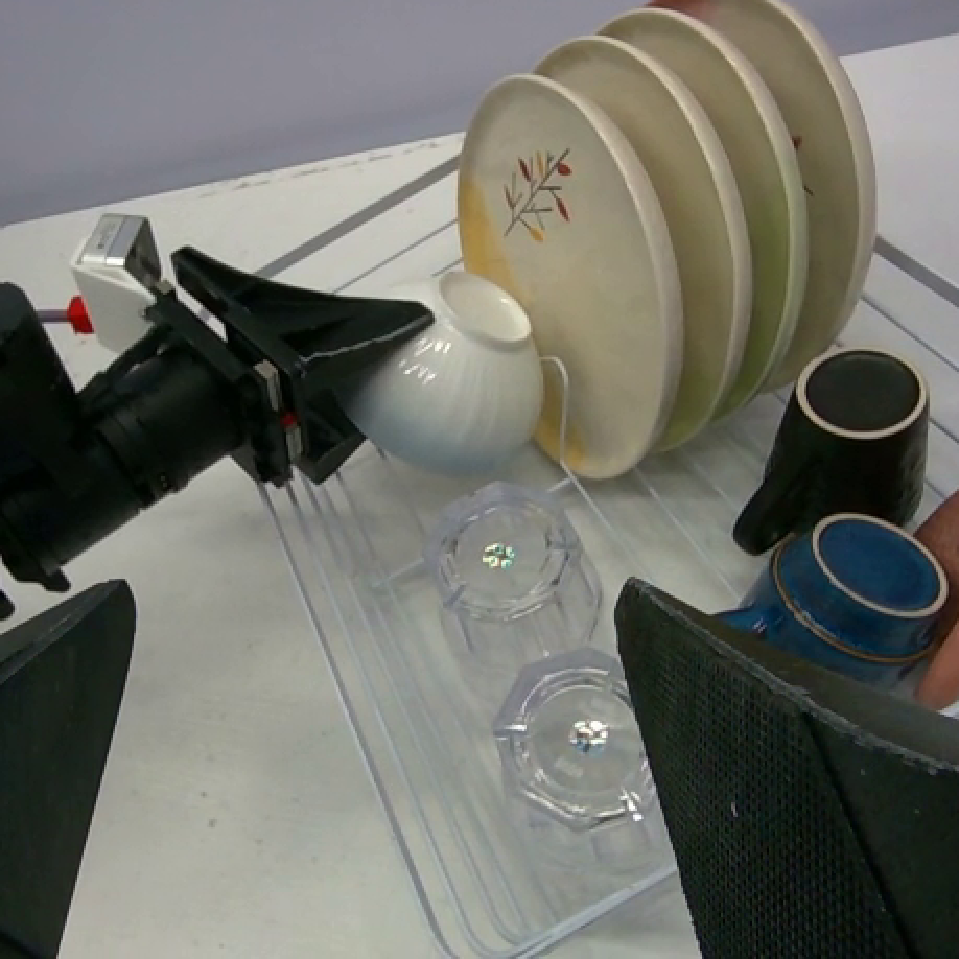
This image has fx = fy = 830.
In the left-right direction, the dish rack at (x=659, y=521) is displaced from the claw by 15.7 centimetres right.
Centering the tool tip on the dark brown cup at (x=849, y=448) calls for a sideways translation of 19.9 centimetres right.
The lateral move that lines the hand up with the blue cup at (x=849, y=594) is 17.8 centimetres right.
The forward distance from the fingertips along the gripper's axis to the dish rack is 18.6 centimetres.
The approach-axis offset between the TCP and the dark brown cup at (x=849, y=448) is 14.4 centimetres.
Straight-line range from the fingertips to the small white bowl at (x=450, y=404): 26.3 centimetres.
